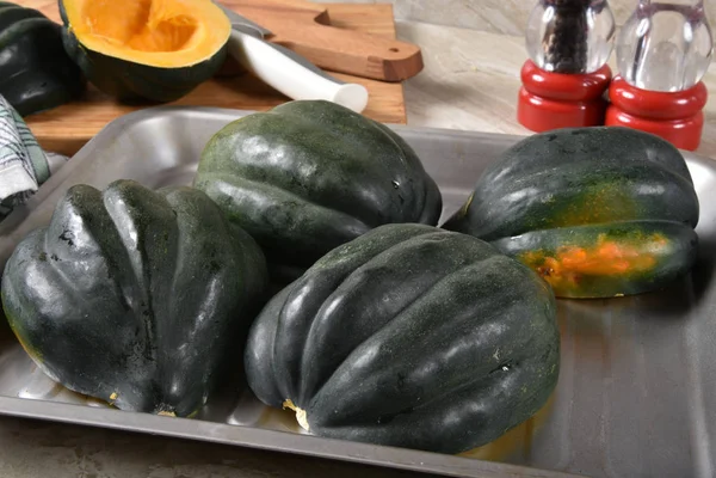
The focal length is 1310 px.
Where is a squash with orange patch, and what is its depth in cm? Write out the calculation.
Pixel: (588, 210)
Edge pixels: (469, 198), (696, 222)
Span in the image = √((696 − 469)² + (222 − 198)²) = 228 px
Physical span ≈ 11.9 cm
Depth = focal length × physical span ÷ span in the image = 1310 × 11.9 ÷ 228 = 68.4 cm
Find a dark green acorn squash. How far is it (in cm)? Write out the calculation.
Pixel: (409, 341)
Edge pixels: (247, 348), (557, 336)
Span in the image = √((557 − 247)² + (348 − 336)²) = 310 px
Physical span ≈ 14.0 cm
Depth = focal length × physical span ÷ span in the image = 1310 × 14.0 ÷ 310 = 59.2 cm
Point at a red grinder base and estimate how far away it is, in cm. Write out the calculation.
Pixel: (659, 111)
Edge pixels: (610, 99), (703, 121)
Span in the image = √((703 − 610)² + (121 − 99)²) = 96 px
Physical span ≈ 6.1 cm
Depth = focal length × physical span ÷ span in the image = 1310 × 6.1 ÷ 96 = 83.2 cm
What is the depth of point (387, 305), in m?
0.590
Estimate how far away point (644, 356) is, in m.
0.669
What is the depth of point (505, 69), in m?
1.029
